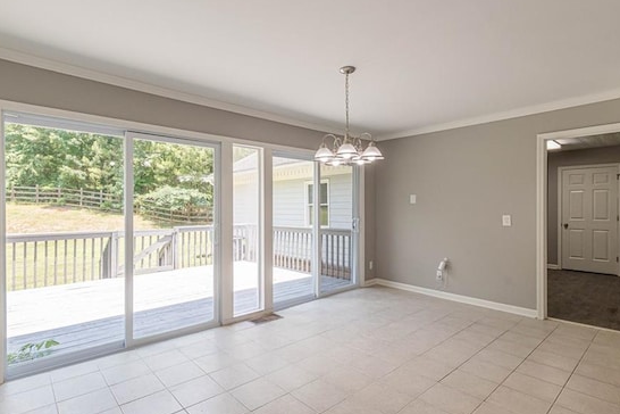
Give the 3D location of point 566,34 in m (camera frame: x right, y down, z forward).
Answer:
(1.85, -1.24, 2.43)

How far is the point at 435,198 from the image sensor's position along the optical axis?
16.8ft

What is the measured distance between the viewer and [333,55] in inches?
108

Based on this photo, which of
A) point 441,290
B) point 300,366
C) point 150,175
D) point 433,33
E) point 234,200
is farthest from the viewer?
point 441,290

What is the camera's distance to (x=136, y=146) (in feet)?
11.0

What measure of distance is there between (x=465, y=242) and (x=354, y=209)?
5.72 ft

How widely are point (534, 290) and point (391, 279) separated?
209 cm

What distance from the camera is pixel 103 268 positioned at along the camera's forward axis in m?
3.50

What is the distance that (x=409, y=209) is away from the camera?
543 cm

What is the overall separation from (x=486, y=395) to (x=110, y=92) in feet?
13.3

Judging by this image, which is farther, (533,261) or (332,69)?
(533,261)

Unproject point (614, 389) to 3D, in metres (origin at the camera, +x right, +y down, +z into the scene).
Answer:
(2.28, 1.36, 2.50)

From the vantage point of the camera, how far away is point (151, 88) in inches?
132

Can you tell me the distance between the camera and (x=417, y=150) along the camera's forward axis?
5.31 metres

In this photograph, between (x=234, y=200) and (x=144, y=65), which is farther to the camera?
(x=234, y=200)

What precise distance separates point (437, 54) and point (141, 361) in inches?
144

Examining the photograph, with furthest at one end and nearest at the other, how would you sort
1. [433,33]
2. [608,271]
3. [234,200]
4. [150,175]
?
[608,271], [234,200], [150,175], [433,33]

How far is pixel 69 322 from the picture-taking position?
3573 mm

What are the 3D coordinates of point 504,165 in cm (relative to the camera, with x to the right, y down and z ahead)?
(257, -55, 442)

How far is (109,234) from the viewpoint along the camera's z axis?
3.45 meters

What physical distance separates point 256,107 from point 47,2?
7.52 ft

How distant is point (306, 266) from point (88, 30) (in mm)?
4300

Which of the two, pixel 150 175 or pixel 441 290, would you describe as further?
pixel 441 290
